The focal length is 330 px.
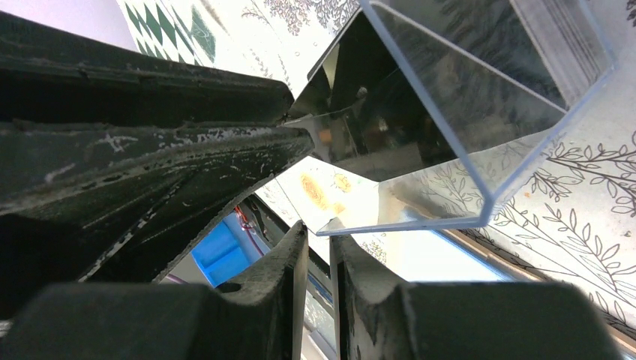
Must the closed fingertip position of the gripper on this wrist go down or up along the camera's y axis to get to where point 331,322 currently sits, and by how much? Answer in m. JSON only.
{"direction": "down", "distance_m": 0.192}

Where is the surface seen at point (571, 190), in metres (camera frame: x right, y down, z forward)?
(0.084, 0.002, 0.107)

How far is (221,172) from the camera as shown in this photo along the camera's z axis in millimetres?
86

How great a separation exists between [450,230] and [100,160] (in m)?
0.14

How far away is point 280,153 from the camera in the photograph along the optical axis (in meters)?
0.09

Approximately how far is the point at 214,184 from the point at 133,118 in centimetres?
2.7

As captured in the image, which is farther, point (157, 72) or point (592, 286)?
point (592, 286)

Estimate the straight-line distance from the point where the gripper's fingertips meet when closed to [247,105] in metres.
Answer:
0.07

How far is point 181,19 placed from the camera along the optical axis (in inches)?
12.19

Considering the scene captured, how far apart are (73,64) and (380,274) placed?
84 mm

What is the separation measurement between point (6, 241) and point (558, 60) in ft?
0.47

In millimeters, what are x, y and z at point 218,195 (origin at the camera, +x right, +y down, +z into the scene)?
(-31, 3, 97)

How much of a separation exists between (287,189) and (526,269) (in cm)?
23.0

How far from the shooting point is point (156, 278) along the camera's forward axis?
0.321 ft

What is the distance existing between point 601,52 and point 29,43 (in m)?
0.13

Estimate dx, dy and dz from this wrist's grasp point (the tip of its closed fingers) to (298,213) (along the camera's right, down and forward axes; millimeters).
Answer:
(-24, 13, 199)

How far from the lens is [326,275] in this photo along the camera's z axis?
393mm

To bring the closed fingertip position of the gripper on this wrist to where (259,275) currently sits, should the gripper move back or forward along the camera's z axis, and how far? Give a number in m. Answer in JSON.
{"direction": "back", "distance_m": 0.068}

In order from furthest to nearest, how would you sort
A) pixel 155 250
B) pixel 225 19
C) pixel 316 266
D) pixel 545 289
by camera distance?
1. pixel 316 266
2. pixel 225 19
3. pixel 155 250
4. pixel 545 289

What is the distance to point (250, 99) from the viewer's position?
0.313 ft

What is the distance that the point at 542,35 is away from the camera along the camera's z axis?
87 millimetres

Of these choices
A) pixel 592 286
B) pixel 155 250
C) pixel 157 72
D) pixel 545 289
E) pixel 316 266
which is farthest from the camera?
pixel 316 266

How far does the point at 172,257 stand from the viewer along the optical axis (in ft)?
0.32

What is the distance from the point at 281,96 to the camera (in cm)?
10.0

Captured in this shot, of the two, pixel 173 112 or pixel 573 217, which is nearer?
pixel 173 112

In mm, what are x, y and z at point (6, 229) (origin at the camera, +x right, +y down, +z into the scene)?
(-66, 10, 68)

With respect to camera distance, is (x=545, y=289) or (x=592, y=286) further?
(x=592, y=286)
